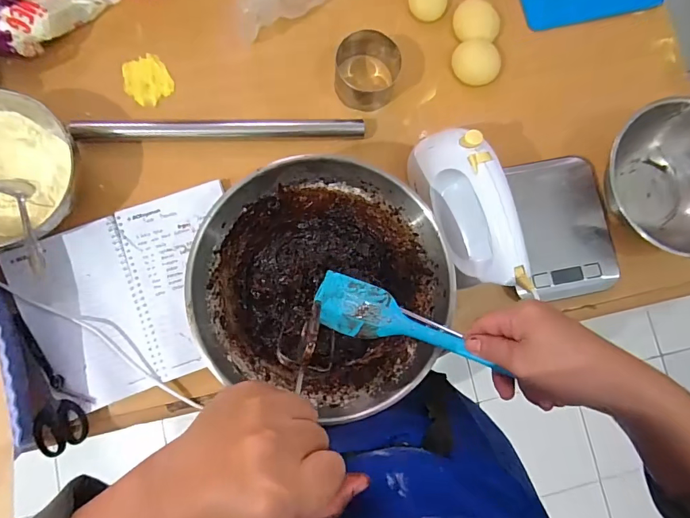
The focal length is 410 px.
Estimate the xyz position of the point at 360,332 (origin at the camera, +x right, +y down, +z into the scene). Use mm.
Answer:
(14, 66, 368)

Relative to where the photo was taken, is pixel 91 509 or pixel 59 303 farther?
pixel 59 303

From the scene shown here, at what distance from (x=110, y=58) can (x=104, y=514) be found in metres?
0.527

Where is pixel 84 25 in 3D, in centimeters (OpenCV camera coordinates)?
(-33.6, -30.1, 52.8)

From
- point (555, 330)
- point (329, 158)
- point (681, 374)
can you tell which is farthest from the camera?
point (681, 374)

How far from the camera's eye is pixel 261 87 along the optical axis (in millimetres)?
558

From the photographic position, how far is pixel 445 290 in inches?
16.74

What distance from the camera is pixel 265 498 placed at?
0.633 ft

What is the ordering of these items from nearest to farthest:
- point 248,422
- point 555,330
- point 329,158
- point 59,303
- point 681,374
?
point 248,422 → point 555,330 → point 329,158 → point 59,303 → point 681,374

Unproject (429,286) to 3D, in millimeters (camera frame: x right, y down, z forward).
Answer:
(93, 30, 455)

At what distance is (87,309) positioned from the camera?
48.4 cm

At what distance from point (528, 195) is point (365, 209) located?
25.9 cm

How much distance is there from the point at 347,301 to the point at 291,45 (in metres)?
0.375

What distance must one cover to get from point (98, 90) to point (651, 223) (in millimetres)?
735

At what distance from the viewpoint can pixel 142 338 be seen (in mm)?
481

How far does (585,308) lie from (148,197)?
578mm

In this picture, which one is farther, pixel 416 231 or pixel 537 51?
pixel 537 51

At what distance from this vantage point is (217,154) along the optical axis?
54.8 centimetres

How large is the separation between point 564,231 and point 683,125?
184 mm

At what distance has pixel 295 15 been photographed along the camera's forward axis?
54.1 centimetres

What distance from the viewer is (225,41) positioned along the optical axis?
1.779 feet

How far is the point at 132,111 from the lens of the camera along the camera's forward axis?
0.525 m

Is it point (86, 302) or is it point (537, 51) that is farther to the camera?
point (537, 51)
